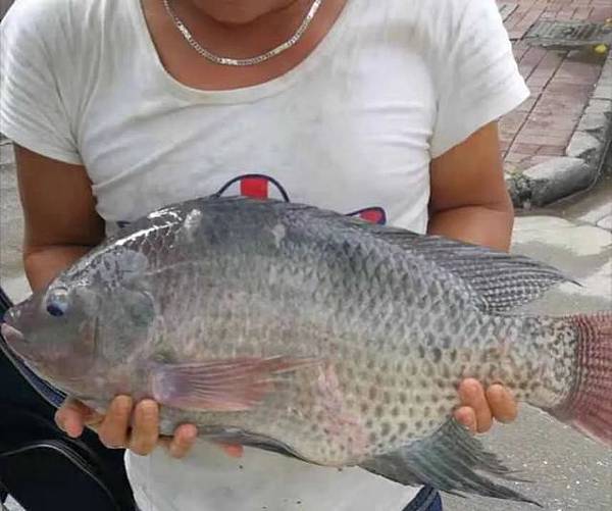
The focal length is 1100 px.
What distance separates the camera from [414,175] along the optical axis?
146 cm

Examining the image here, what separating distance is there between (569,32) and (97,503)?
704cm

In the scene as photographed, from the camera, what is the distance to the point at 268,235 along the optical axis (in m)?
1.33

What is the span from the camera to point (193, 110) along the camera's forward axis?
1402mm

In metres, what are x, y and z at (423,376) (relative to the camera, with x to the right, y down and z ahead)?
(0.14, 0.15, 1.33)

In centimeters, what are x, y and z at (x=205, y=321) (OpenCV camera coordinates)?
(-12, 8, 129)

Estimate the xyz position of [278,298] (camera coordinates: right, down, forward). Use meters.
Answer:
(-0.03, 0.05, 1.31)

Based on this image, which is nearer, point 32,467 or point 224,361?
point 224,361

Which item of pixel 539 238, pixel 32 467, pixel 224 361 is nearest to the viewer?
pixel 224 361

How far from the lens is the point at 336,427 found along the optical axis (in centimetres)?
131

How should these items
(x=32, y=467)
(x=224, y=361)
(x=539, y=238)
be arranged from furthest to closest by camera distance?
(x=539, y=238) → (x=32, y=467) → (x=224, y=361)

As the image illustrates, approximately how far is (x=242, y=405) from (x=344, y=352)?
0.14 m

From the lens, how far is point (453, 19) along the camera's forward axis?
4.64 ft

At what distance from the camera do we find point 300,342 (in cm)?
130

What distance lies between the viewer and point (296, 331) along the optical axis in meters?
1.30

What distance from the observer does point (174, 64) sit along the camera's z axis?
142cm

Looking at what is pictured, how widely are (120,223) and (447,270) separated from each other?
0.45m

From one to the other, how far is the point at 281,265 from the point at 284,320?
0.07 meters

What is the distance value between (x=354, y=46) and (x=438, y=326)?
38cm

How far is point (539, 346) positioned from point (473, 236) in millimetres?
229

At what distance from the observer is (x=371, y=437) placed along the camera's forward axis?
1.32 metres

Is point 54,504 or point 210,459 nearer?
point 210,459
